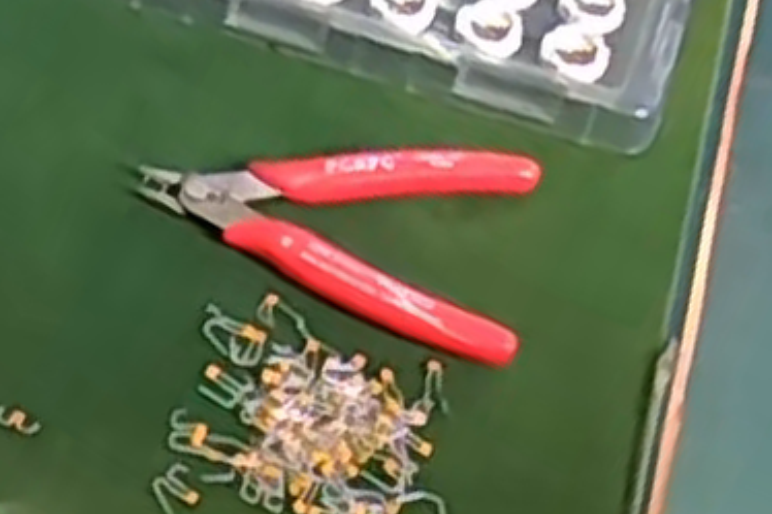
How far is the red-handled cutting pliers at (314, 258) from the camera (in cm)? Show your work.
Edges: (136, 171), (517, 351)
Real span parallel to the image plane ~ 13.4 cm
Apparent span = sqrt((517 - 136)**2 + (351 - 171)**2) = 421 px
Focal length ~ 1440 px
Depth = focal length * real span / apparent span = 1440 * 13.4 / 421 = 45.8 cm
